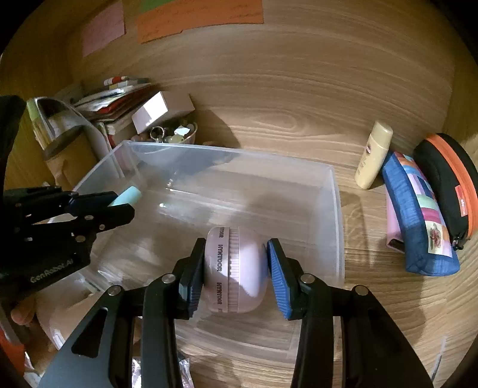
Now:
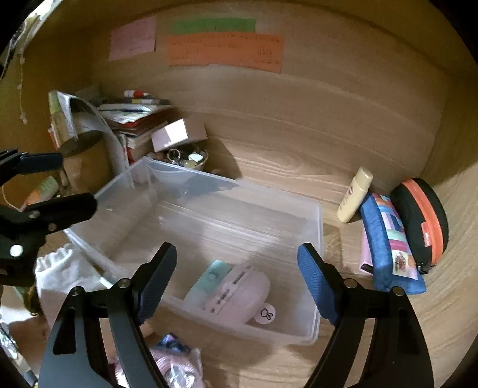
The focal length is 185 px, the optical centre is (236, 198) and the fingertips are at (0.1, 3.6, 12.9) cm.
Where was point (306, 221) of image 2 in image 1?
[320, 191]
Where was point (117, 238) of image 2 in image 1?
[106, 233]
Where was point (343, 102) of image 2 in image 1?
[342, 47]
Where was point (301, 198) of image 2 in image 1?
[311, 164]
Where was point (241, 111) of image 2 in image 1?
[227, 73]
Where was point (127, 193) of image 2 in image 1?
[112, 183]
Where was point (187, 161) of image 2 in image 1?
[172, 136]
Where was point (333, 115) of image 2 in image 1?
[333, 63]
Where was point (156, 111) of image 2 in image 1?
[132, 91]
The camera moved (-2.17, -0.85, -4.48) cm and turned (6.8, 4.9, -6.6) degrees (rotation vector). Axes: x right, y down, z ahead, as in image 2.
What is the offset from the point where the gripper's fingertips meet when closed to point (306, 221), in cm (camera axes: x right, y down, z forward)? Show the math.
Same point in image 1: (320, 191)
Lens distortion: small
Without the rotation = (320, 191) rotated by (-6.8, -4.9, 6.6) degrees = (301, 221)
Parallax in x = 301 - 306 = -5 px, too small to triangulate
Depth by eye ~ 22.7 cm
Right of the camera ~ 9.2 cm
Down from the camera ~ 3.0 cm
From the fingertips = (right, down, depth) - fingertips = (9.2, 3.0, 22.7) - (0.1, 3.6, 12.9) = (9.1, -0.6, 9.8) cm
Is that point where the fingertips would close? no
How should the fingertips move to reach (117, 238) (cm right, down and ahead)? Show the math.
Same point in image 1: (106, 233)
Lens distortion: too large to triangulate
Depth by eye ~ 21.6 cm
Right of the camera ~ -16.6 cm
Down from the camera ~ 5.5 cm
From the fingertips = (right, down, depth) - fingertips = (-16.6, 5.5, 21.6) - (0.1, 3.6, 12.9) = (-16.7, 1.9, 8.7) cm
Is that point where the fingertips would close? no
